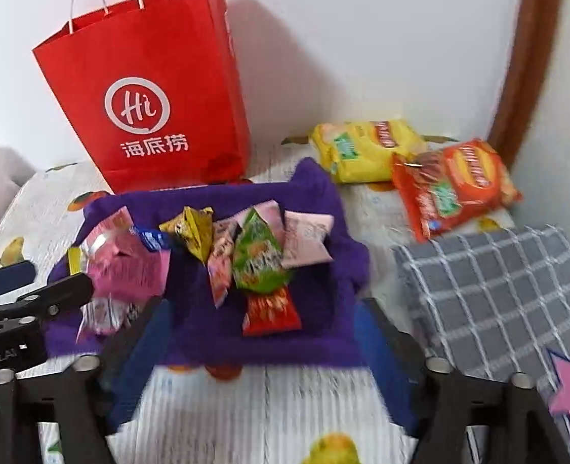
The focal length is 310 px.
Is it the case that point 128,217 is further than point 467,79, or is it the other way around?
point 467,79

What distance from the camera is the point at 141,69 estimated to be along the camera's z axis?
0.915 ft

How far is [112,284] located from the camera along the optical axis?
25.7cm

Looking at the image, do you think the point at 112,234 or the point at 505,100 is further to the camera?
the point at 505,100

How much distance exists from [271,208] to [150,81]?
206 mm

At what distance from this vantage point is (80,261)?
26.7 cm

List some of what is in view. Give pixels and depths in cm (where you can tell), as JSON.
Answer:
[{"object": "pink packet", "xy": [128, 271], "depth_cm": 28.1}, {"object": "purple towel", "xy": [308, 331]}, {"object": "grey checked cloth", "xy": [510, 296], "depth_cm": 27.3}, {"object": "red paper bag", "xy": [156, 88], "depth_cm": 30.2}]

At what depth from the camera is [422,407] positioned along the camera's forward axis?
0.213ft

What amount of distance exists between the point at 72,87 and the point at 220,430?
16.02 inches

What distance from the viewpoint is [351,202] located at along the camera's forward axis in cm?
41.0

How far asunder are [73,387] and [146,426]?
9.45 inches

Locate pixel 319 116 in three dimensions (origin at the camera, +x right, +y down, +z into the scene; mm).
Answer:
(59, -189, 486)

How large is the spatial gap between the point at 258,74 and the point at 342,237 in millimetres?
279

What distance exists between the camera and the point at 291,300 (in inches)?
12.41

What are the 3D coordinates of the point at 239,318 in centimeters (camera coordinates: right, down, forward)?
(-4.5, 8.8, 30.6)

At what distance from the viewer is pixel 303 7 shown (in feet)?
1.13

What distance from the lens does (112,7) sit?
0.28 metres

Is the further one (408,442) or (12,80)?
(12,80)
